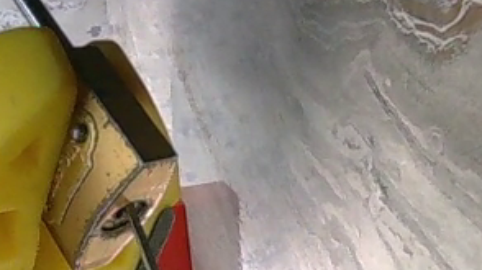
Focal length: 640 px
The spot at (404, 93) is 0 mm above the table.
